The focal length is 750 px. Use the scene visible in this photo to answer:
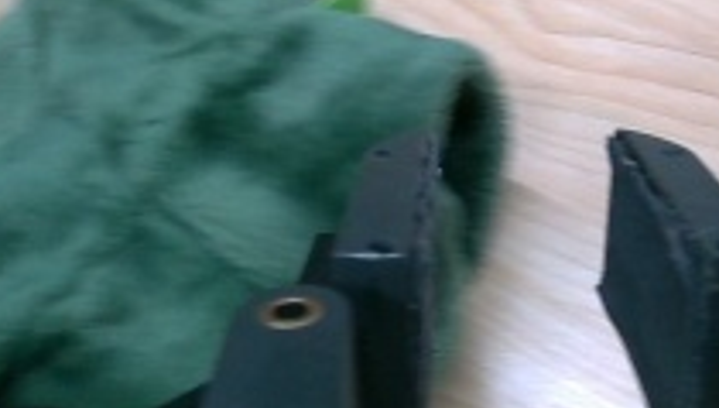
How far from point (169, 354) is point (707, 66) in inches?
6.14

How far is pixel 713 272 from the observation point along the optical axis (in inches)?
2.77

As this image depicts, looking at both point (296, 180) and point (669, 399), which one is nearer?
point (669, 399)

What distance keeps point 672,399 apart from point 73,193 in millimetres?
125

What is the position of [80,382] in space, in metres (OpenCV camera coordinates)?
(-0.045, 0.029, 0.132)

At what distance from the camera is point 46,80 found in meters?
0.194

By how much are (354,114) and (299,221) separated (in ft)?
0.079

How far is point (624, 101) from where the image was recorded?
19.8 cm

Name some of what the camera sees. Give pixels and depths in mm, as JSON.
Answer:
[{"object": "cloth", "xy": [128, 197], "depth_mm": 159}]

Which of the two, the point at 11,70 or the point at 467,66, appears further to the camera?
the point at 11,70

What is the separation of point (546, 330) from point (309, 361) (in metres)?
0.117

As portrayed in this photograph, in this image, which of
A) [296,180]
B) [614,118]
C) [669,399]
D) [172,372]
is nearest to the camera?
[669,399]

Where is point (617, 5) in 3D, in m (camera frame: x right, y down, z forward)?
(0.079, -0.061, 0.217)

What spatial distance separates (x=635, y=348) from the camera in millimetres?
91

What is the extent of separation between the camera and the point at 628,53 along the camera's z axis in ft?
0.676

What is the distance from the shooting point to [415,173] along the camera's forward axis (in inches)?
3.64

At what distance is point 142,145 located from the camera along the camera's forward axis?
0.161m

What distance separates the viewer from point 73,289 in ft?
0.492
